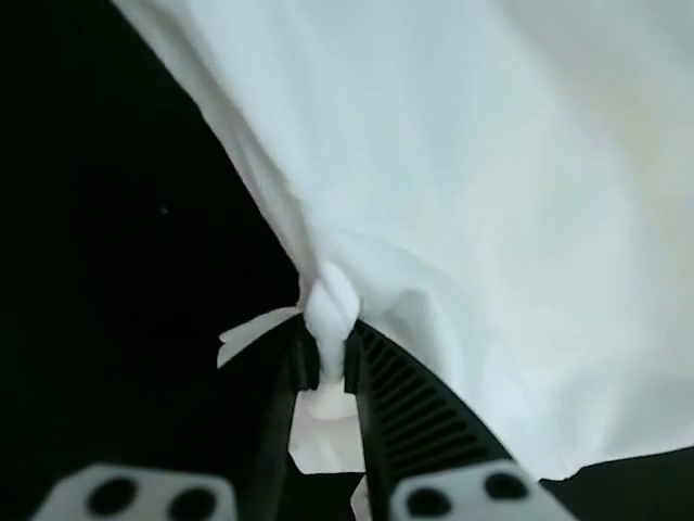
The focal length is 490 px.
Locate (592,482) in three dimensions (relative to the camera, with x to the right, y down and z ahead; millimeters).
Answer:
(109, 100, 215)

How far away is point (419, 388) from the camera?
10.9cm

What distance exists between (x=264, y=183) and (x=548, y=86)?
0.305 feet

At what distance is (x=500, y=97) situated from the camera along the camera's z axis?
153mm

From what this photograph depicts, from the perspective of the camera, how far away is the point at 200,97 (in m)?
0.151

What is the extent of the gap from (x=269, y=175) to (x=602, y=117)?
107 millimetres

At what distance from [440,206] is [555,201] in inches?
1.58

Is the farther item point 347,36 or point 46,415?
point 46,415

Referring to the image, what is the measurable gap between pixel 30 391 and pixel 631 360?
242 millimetres

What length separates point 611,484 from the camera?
0.214m

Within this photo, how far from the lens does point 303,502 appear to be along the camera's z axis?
22.6cm

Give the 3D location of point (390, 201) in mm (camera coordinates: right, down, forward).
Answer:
(16, -17, 159)

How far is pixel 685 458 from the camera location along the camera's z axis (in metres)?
0.204

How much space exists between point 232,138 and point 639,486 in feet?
0.725

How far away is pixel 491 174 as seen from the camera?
0.162 m

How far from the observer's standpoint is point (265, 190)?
0.154 metres

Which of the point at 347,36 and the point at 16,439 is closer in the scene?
the point at 347,36

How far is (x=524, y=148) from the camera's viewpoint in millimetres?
160

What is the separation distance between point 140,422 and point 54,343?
4.9 cm

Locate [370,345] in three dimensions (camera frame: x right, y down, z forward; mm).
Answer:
(8, 24, 129)
